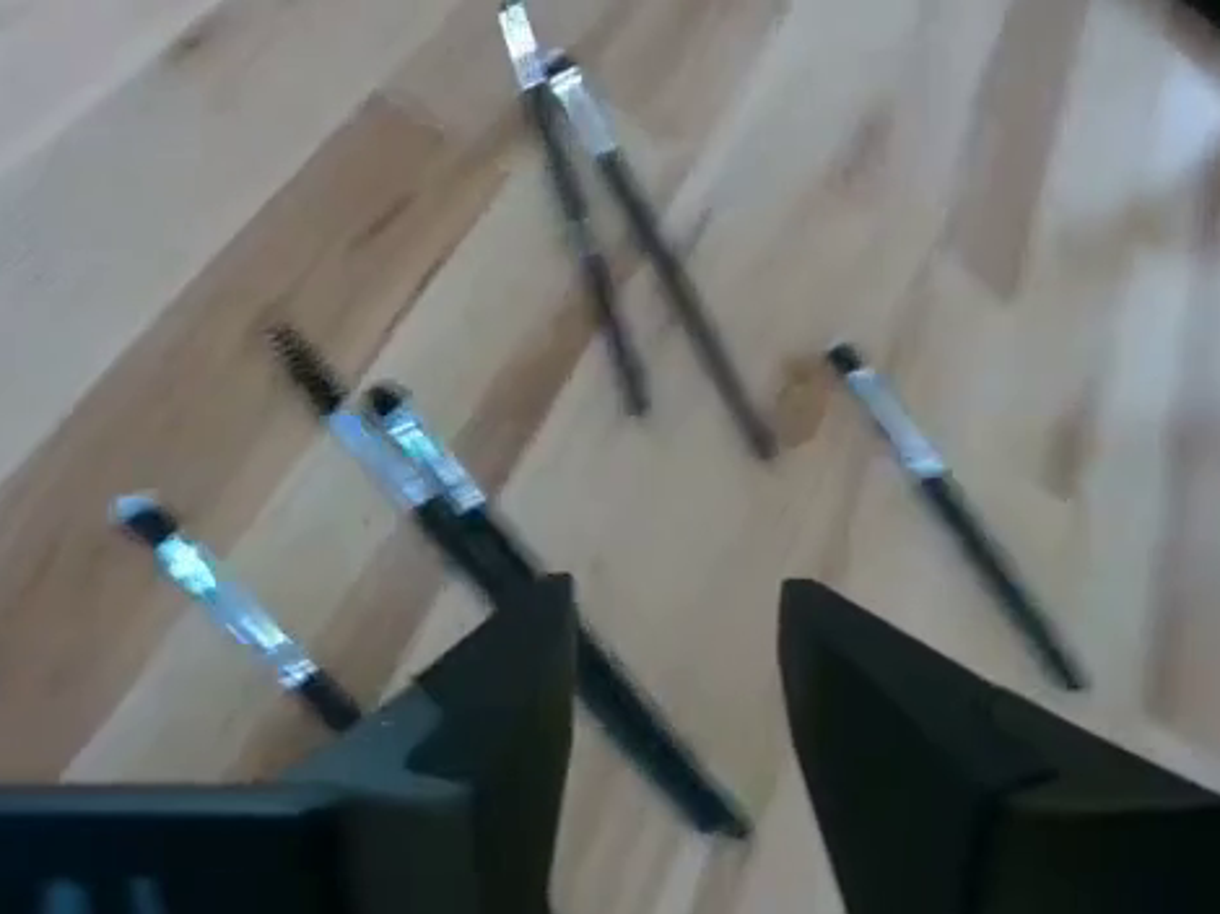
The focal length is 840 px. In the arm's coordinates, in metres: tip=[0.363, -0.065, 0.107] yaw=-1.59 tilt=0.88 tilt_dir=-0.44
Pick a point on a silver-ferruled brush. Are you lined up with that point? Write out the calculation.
Silver-ferruled brush: at (432, 494)
Where the gripper would land, going straight down: (469, 725)
Gap right in the image ≈ -0.015 m
Gap up in the image ≈ 0.052 m
Image right, in the arm's axes = (cos(yaw), sin(yaw)) = (cos(-1.59), sin(-1.59)) = (-0.019, -1.000)
Image up, in the arm's axes = (-sin(yaw), cos(yaw)) = (1.000, -0.019)
Move = gap right × image right + gap up × image up = -0.015 × (-0.019, -1.000) + 0.052 × (1.000, -0.019) = (0.052, 0.014) m
Target = tip + move = (0.363, -0.065) + (0.052, 0.014) = (0.415, -0.051) m
Length of the move = √(0.052² + 0.014²) = 0.054 m
Lined up (within 0.02 m)? 0.054 ≥ 0.02, so no
